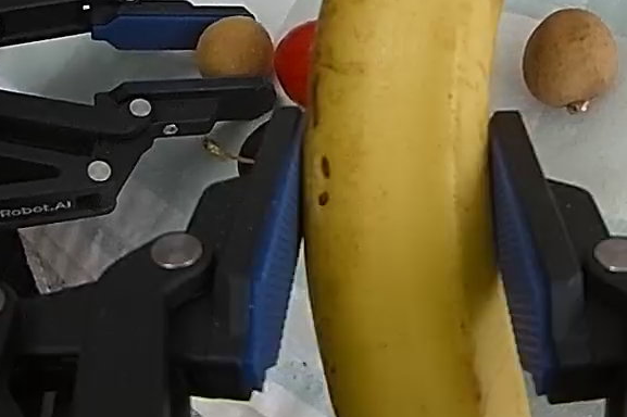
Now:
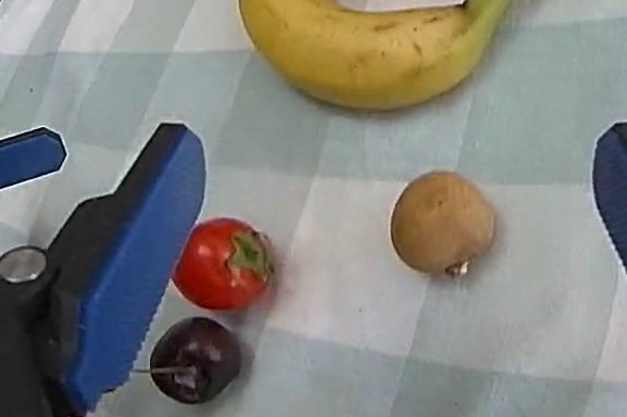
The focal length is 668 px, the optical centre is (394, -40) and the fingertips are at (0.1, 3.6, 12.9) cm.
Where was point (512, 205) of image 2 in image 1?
out of view
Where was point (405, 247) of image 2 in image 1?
[538, 74]
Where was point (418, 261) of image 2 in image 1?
[545, 90]
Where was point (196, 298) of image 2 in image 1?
[294, 92]
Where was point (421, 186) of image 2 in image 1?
[565, 18]
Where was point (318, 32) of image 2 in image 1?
out of view
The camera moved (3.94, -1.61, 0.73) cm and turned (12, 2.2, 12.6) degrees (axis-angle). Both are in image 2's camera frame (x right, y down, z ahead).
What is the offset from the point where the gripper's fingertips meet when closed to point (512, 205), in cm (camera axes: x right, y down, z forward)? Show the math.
Same point in image 1: out of view, so can't triangulate
Estimated depth ≈ 17.6 cm
Right of the camera ≈ 3.3 cm
Down from the camera ≈ 6.9 cm
Offset = (right, down, depth) - fingertips = (3.3, 6.9, 17.6) - (0.1, 3.6, 12.9) = (3.2, 3.3, 4.7) cm
Between the fingers? no
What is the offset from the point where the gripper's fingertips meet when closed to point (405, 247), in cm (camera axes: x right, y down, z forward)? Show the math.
Same point in image 1: (538, 74)
Lens distortion: large, but it has little effect on this depth
Without the rotation = (538, 74) rotated by (-12, -2.2, -12.6) degrees = (557, 189)
Parallax in x = 557 - 405 = 152 px
Pixels from centre = 557 - 394 = 163 px
Depth = (focal length × move right - pixels from centre × move ahead) / parallax = (668 × 3.94 - 163 × 0.73) / 152 = (2631.92 - 118.99) / 152 = 2512.93 / 152 = 16.5 cm
Right of the camera ≈ 0.3 cm
Down from the camera ≈ 7.6 cm
Offset = (right, down, depth) - fingertips = (0.3, 7.6, 16.5) - (0.1, 3.6, 12.9) = (0.2, 4.0, 3.6) cm
Between the fingers? no
